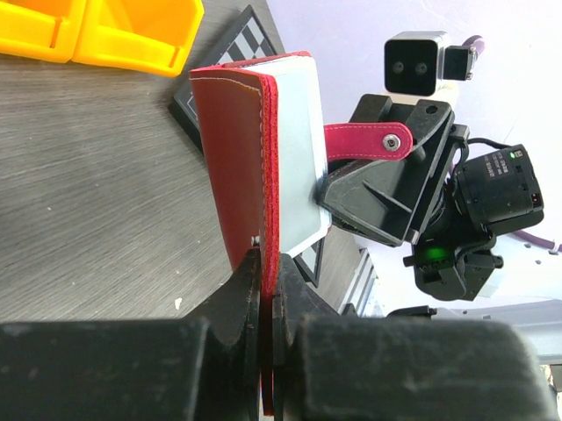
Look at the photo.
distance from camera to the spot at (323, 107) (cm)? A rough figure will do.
77
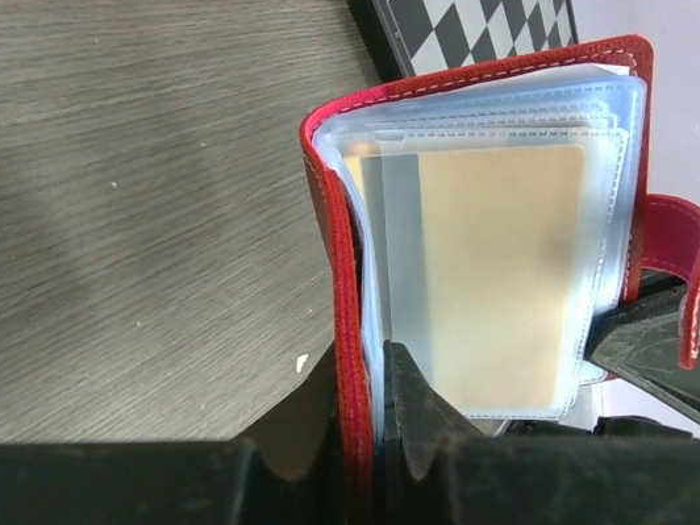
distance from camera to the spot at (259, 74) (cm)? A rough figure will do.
26
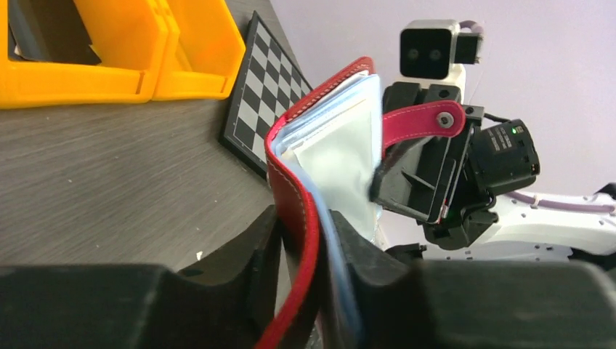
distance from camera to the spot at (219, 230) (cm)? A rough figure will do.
35
